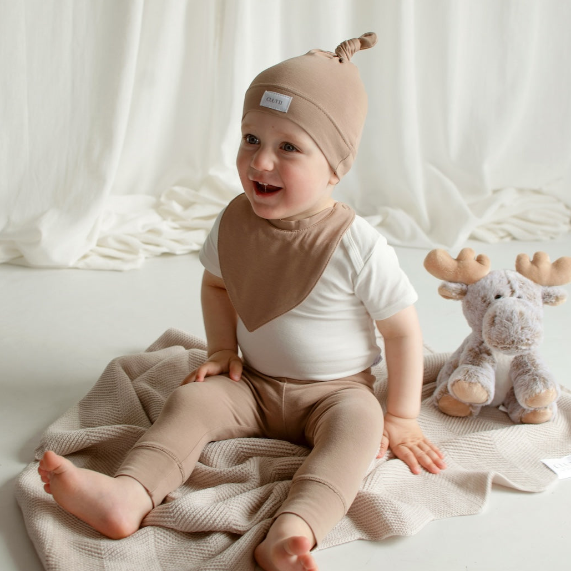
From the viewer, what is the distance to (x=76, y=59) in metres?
2.02

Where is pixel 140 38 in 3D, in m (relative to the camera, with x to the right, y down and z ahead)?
(-0.39, -0.66, 2.11)

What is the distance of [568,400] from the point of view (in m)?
1.37

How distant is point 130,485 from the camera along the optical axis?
3.39 ft

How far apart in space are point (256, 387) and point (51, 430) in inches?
12.8

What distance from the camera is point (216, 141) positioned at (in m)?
2.26

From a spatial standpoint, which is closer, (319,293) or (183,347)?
(319,293)

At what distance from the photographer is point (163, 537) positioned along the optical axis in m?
1.03

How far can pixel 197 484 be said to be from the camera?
1.14 m

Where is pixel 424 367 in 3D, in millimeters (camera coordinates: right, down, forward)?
(261, 153, 1480)

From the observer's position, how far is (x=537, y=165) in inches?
97.6

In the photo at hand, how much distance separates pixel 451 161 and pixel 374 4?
512 mm

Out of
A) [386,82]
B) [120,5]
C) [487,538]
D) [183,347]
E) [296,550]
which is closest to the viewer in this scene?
[296,550]

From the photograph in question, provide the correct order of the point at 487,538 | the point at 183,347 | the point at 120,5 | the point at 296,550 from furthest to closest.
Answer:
the point at 120,5 → the point at 183,347 → the point at 487,538 → the point at 296,550

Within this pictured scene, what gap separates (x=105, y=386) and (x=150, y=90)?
3.53ft

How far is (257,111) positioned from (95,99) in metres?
1.06

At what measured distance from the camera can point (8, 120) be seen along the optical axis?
78.6 inches

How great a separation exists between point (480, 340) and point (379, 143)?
1.18m

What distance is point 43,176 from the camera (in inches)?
80.7

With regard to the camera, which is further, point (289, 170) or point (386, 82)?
point (386, 82)

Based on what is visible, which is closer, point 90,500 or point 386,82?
point 90,500

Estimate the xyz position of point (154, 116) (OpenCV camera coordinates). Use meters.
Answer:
(-0.37, -0.47, 2.21)

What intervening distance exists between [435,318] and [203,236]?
2.44 ft
